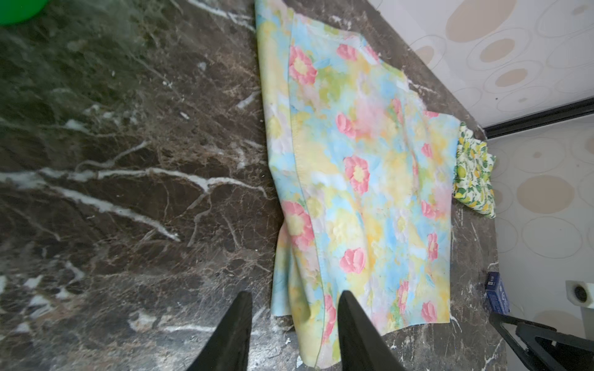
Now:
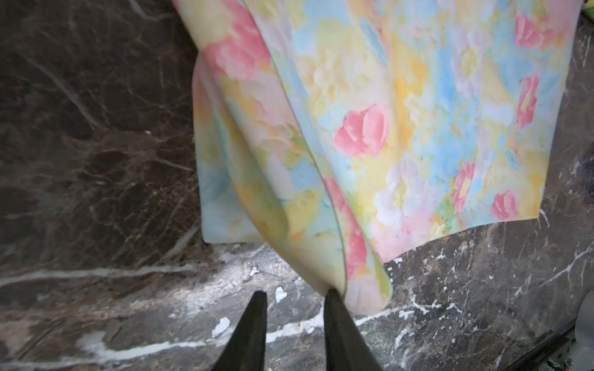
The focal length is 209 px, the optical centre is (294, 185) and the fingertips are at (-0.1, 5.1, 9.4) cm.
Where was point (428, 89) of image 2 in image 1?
[382, 238]
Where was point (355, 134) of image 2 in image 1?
[349, 261]
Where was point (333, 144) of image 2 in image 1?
[339, 265]
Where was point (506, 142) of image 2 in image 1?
[425, 269]
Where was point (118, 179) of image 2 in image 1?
[238, 274]
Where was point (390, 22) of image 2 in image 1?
[366, 208]
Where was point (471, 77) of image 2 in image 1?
[403, 231]
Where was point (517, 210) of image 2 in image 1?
[436, 315]
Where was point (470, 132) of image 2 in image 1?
[404, 262]
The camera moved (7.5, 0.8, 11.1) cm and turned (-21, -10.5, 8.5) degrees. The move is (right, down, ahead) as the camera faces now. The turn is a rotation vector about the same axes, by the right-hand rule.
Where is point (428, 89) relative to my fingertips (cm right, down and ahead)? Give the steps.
Match in image 1: (382, 238)
Lens distortion: small, but non-square pixels can throw off triangulation
Estimated depth ≈ 14.7 cm
Right of the camera ≈ 9.4 cm
Down from the camera ≈ -6.4 cm
Offset = (right, down, depth) - fingertips = (9.4, -6.4, 14.7) - (-0.1, 5.1, 9.4) = (9.5, -11.5, 5.3) cm
Would closing now pinch that exact spot? no
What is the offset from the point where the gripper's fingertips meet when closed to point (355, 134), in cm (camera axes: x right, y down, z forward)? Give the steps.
Match in image 1: (349, 261)
Lens distortion: small
Corrected for the turn = (349, 261) rotated by (21, 10.5, -8.5) degrees = (394, 172)
Shift in x = 394 - 355 = 39 px
Pixels from centre = 394 - 294 = 100 px
Depth = (focal length · move right - pixels from centre · move ahead) / shift = (209 · 7.5 - 100 · 11.1) / 39 = (1567.5 - 1110) / 39 = 457.5 / 39 = 11.7 cm
Right of the camera ≈ 3.5 cm
Down from the camera ≈ -2.7 cm
Offset = (right, down, depth) - fingertips = (3.5, -2.7, 11.7) - (-0.1, 5.1, 9.4) = (3.6, -7.8, 2.3) cm
Would closing now pinch that exact spot? no
